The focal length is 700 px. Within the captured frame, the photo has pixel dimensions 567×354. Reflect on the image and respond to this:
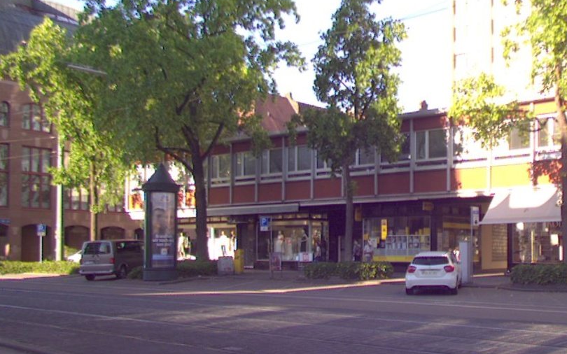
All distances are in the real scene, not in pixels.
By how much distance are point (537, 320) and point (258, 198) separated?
2958 cm

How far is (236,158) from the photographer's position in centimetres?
4439

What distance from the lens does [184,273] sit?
36.0 metres

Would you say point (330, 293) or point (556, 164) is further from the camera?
point (556, 164)

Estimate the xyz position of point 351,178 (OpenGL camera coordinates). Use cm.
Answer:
(374, -9, -3747)

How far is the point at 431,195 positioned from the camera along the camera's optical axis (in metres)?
33.8

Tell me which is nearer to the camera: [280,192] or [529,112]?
[529,112]

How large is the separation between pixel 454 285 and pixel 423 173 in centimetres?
1212

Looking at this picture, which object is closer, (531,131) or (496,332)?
(496,332)

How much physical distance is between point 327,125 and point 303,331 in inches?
774

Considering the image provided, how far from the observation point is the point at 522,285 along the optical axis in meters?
23.9

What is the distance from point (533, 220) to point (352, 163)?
12296 mm

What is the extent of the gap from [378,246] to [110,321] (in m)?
27.4

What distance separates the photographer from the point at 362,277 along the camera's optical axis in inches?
1176

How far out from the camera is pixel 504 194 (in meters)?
31.1

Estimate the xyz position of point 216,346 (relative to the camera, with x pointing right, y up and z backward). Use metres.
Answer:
(-0.90, -2.30, -9.86)

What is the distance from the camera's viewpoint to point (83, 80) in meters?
39.0

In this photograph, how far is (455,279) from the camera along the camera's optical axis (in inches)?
894

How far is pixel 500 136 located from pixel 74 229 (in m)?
54.3

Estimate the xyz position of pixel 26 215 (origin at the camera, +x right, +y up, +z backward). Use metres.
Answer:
(-22.13, -3.48, -65.89)

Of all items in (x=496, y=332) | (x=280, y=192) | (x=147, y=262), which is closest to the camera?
(x=496, y=332)

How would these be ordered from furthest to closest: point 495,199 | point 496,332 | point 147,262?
point 147,262 > point 495,199 > point 496,332

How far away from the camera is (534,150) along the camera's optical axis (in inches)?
1183
